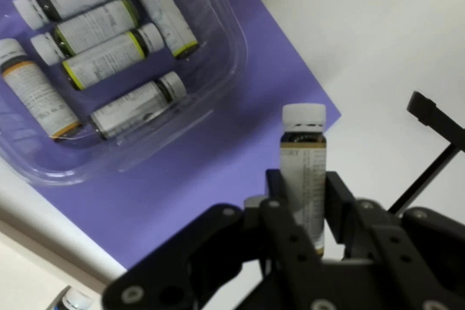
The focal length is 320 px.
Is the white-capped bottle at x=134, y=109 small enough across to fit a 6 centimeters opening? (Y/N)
Y.
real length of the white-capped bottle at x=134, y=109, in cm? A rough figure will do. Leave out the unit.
8
